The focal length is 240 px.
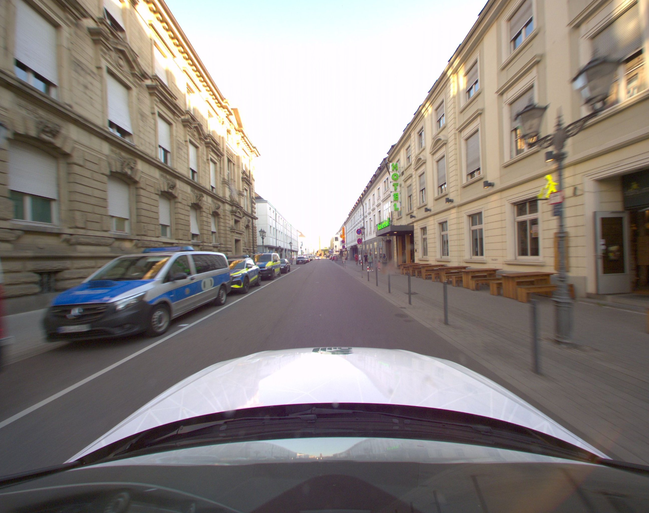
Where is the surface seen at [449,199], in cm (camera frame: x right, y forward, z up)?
(667, 1344, 301)

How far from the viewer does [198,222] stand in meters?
20.3

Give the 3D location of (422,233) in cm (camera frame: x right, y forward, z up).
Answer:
(705, 1841, 161)

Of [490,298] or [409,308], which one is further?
[490,298]

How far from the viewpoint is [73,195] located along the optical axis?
9856 mm

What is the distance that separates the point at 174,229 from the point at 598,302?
2083 cm

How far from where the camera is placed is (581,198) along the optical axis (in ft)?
23.0

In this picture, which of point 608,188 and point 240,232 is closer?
point 608,188

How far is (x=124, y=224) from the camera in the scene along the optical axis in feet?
42.7

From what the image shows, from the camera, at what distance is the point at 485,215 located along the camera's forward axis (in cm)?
1118

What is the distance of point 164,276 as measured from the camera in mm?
5344

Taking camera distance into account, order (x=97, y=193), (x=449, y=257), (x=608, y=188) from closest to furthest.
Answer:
(x=608, y=188) → (x=97, y=193) → (x=449, y=257)

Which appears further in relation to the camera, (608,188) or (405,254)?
(405,254)

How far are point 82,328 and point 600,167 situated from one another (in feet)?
40.8

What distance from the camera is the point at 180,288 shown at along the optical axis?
6019mm

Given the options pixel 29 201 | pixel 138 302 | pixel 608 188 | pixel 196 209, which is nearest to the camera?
pixel 138 302

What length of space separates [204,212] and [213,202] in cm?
207

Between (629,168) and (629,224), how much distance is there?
7.75 feet

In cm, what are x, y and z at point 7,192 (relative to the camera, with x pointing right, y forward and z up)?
(-1012, 764, 194)

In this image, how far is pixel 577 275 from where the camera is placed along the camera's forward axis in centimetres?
716

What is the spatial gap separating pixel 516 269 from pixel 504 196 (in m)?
2.97

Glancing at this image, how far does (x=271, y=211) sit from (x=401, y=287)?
3954 centimetres

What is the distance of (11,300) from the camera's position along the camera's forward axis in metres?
2.54
